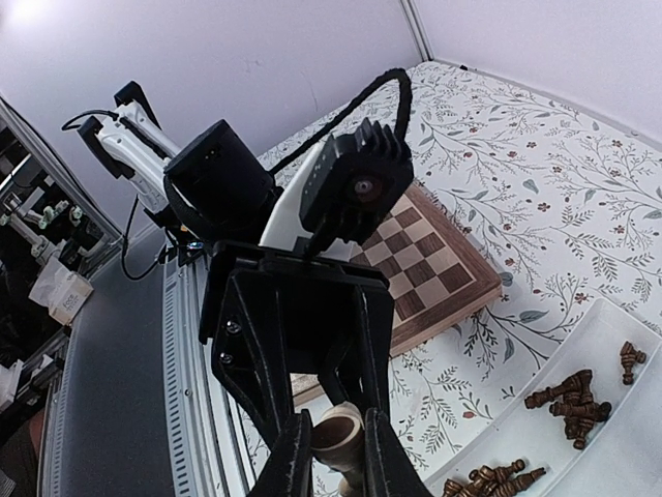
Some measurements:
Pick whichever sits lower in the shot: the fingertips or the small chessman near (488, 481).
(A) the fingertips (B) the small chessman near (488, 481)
B
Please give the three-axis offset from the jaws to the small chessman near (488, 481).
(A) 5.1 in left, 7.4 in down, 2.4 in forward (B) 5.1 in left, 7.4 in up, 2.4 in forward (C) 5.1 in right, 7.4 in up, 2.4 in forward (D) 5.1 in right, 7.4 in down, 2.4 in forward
D
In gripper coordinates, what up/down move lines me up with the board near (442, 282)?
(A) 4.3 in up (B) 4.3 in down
B
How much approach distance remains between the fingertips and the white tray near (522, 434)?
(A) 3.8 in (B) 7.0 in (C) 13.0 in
A
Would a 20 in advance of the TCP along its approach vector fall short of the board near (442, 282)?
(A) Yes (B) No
B
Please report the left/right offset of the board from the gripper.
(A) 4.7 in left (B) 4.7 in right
B
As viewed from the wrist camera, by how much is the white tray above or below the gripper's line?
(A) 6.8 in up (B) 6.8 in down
B
